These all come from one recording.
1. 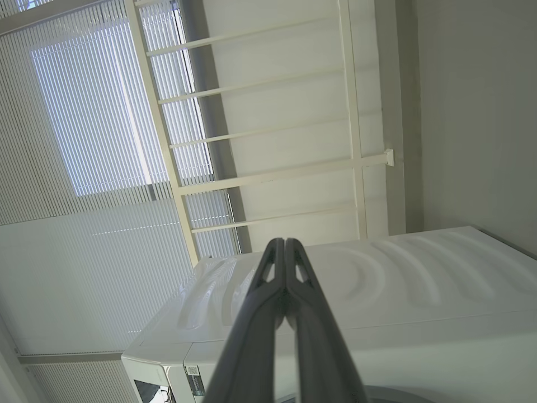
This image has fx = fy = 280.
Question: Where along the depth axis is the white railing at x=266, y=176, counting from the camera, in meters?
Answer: 1.143 m.

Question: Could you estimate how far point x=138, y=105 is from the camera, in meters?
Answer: 1.160 m.

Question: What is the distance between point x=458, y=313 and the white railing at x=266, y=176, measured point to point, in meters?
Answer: 0.835 m.

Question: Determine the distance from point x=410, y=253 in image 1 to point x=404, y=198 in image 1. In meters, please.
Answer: 0.555 m.

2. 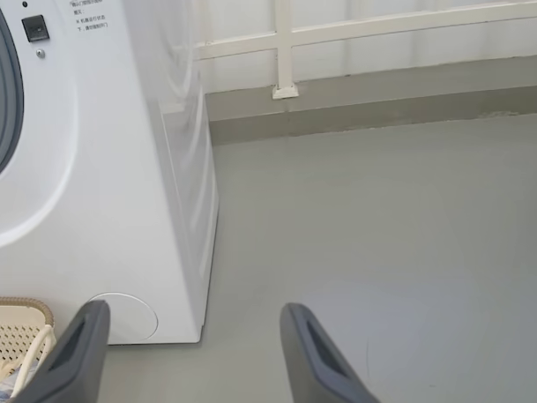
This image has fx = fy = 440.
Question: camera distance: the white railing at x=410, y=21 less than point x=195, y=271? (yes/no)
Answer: No.

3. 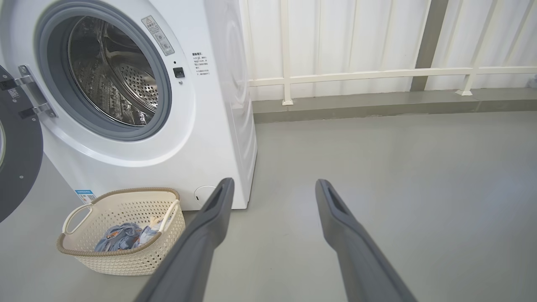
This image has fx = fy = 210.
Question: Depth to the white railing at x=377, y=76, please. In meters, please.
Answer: 1.142 m.

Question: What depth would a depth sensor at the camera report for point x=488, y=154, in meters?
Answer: 0.779 m.

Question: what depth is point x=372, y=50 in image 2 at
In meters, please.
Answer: 1.297 m.

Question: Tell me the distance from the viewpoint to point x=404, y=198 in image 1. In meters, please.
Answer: 1.104 m.

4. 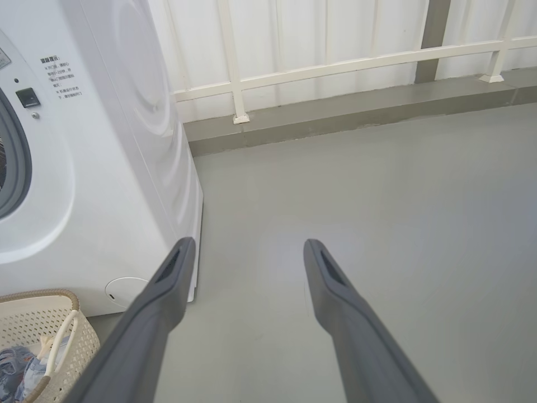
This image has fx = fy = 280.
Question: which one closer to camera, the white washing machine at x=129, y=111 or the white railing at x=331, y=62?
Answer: The white washing machine.

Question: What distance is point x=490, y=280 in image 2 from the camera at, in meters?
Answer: 0.705 m.

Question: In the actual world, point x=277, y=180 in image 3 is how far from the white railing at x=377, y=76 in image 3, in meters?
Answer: 0.849 m.

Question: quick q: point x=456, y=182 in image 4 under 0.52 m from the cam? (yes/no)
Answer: No.

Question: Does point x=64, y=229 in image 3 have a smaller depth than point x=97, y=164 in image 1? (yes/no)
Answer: Yes.

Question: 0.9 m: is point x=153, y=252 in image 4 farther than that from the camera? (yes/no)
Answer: No.

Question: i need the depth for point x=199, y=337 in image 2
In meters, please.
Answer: 0.594 m.

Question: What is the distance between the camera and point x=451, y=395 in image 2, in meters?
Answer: 0.543 m.

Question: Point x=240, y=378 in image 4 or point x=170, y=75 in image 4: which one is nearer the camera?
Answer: Point x=240, y=378 in image 4.

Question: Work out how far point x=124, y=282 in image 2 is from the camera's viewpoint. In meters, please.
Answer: 0.527 m.

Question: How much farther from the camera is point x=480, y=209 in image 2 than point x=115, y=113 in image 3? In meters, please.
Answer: 0.277 m.

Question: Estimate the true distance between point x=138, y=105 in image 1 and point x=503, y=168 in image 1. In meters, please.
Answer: 1.271 m.

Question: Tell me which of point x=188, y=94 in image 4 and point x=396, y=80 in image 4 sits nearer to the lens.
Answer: Point x=188, y=94 in image 4.

